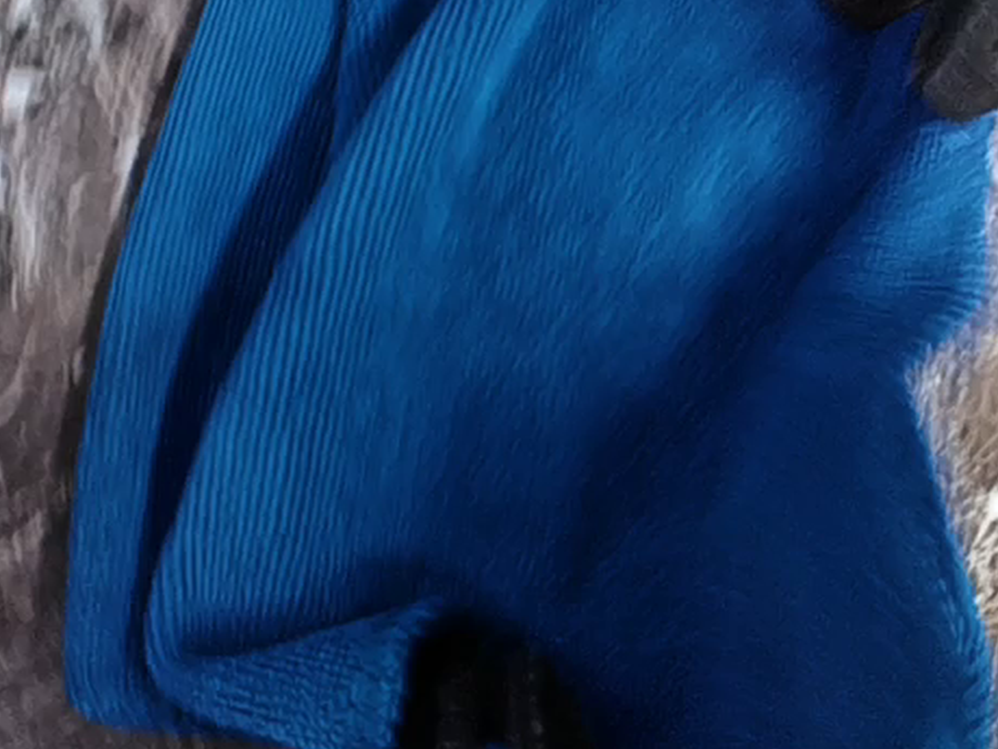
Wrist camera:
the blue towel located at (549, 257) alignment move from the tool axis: right: 8 millimeters, then up: 49 millimeters
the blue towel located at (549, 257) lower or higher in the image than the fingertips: higher
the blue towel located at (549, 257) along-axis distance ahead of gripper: 36 millimeters
